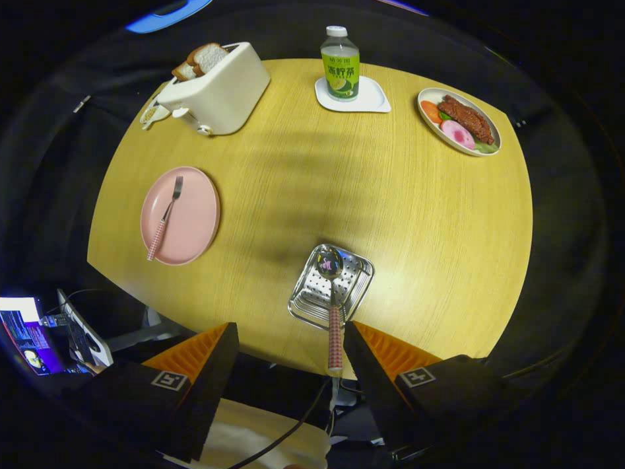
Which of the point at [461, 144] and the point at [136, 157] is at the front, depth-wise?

Measured from the camera, the closer of the point at [461, 144] and the point at [136, 157] is the point at [461, 144].

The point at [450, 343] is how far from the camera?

From the viewpoint of this photo, the point at [450, 343] is 28.6 cm away.

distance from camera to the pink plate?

The pink plate lies at roughly 35.9 cm from the camera.

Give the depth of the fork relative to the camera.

From where the picture was taken, the fork is about 35.5 cm away.

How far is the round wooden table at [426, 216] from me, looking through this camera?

In camera coordinates, the round wooden table at [426, 216] has a depth of 31.2 cm.

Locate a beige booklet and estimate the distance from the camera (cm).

I can't spot any beige booklet.

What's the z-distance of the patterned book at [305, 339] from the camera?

This image doesn't seem to have a patterned book in it.

